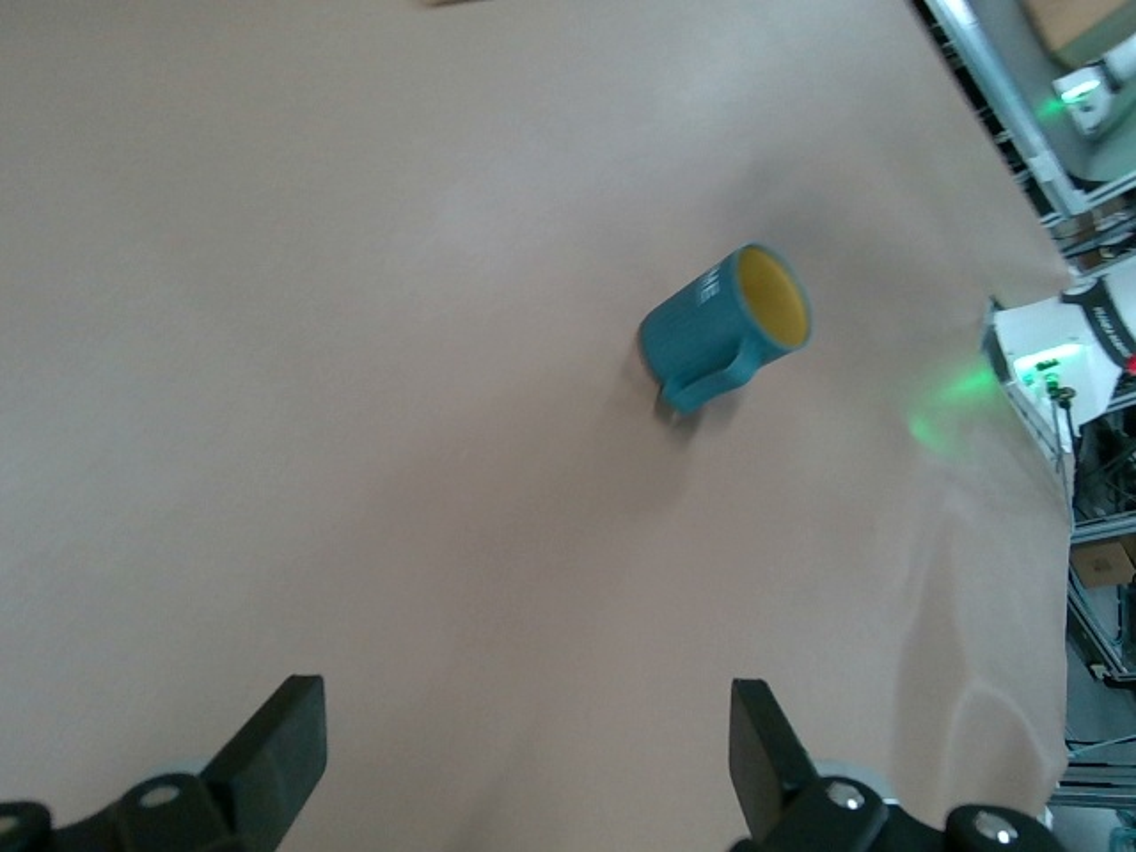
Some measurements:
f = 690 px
Could you tell me how long the cup seen at (723, 327) is in the real world?
Answer: Measured end to end, the cup seen at (723, 327) is approximately 12.2 cm.
What's the distance to the cup seen at (723, 327) from the camera position?
Answer: In camera coordinates, the cup seen at (723, 327) has a depth of 45.1 cm.
